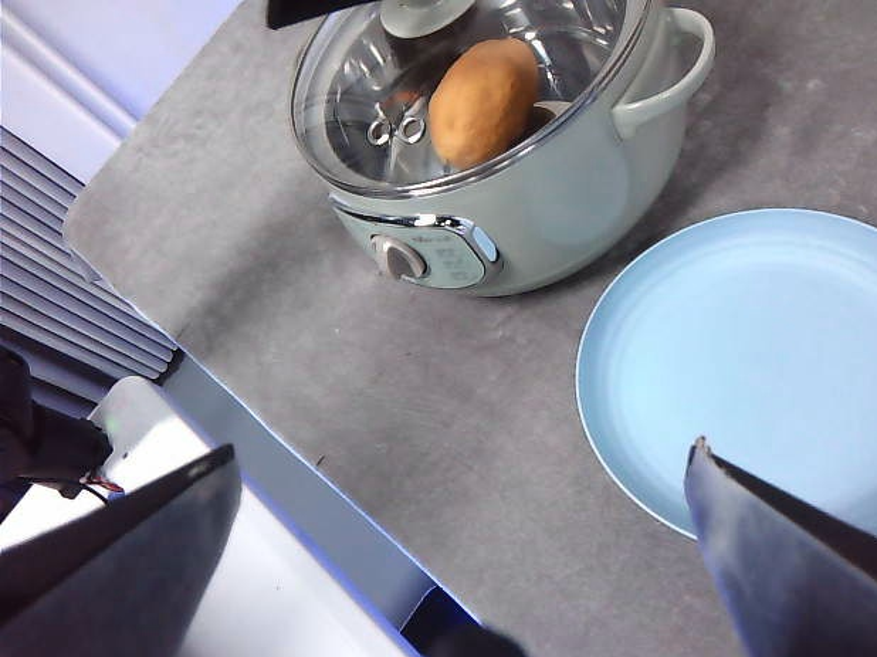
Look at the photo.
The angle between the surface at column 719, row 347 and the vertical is 89 degrees.
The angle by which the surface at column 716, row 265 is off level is 21 degrees.
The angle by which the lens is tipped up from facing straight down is 37 degrees.
